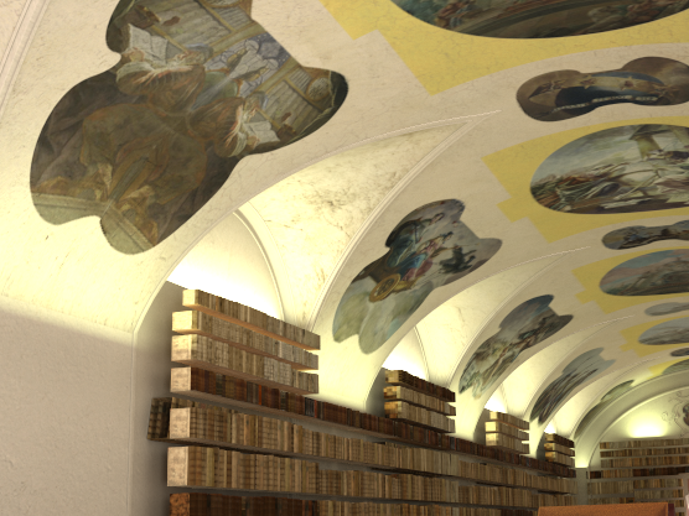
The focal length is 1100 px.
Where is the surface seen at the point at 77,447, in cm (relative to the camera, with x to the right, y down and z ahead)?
(-284, 203, 1207)

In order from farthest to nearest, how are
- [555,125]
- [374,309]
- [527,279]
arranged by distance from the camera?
[527,279] → [374,309] → [555,125]

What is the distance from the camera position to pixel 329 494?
56.0 ft

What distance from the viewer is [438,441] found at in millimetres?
22771

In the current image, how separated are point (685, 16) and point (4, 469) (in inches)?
343

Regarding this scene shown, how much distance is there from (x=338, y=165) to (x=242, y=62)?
4.07 m

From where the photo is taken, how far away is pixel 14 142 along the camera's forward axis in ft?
34.7

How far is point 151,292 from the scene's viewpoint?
1346 centimetres

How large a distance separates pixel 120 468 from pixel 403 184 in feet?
19.4

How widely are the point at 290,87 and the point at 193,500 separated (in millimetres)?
4957

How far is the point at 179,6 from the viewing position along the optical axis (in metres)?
10.6

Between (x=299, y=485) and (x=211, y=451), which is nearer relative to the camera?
(x=211, y=451)

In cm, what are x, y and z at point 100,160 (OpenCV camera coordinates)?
(-248, -100, 1161)

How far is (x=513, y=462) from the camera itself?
29.1 metres

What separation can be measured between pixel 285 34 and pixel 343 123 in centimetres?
233

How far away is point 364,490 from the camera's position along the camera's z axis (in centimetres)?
1854

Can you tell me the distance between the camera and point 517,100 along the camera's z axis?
14.7 meters

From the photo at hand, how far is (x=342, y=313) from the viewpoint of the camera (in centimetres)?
1823

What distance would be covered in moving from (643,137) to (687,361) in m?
23.9

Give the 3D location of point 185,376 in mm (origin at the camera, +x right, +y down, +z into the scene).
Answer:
(-1913, 1442, 13516)

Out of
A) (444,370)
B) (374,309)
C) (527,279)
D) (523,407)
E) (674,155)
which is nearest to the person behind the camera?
(674,155)

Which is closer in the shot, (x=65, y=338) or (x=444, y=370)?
(x=65, y=338)

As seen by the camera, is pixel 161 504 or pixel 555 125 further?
pixel 555 125
